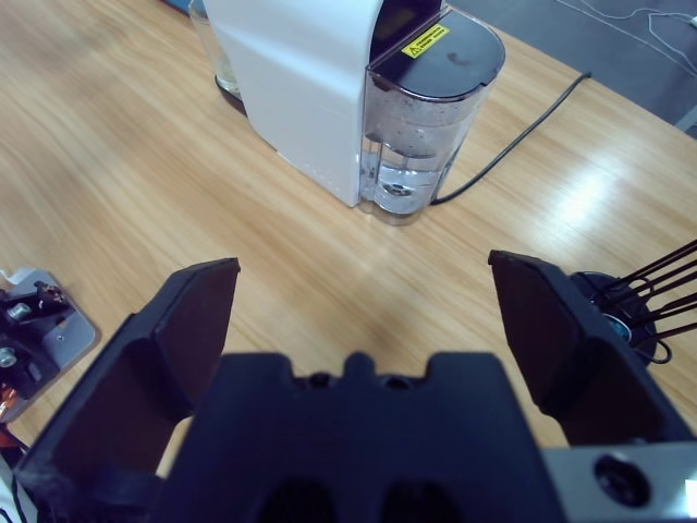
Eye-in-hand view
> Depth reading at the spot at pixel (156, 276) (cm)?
About 33.4 cm
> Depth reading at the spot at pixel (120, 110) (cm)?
About 42.1 cm
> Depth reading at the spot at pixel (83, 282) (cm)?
About 32.9 cm
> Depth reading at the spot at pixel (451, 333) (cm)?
About 32.3 cm
